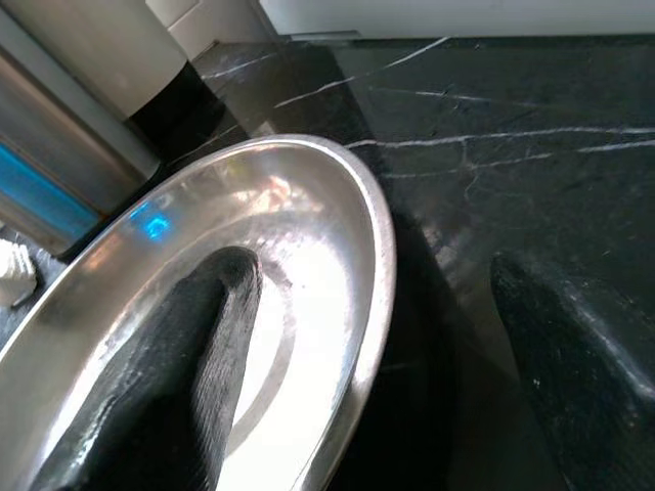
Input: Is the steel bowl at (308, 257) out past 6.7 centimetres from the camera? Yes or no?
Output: Yes
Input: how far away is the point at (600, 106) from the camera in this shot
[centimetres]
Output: 14.9 centimetres
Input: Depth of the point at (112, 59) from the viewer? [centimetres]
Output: 30.7 centimetres
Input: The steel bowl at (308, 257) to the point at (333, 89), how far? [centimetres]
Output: 14.5 centimetres
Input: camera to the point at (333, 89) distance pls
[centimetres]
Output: 26.6 centimetres
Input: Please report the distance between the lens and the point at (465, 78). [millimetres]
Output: 201 millimetres
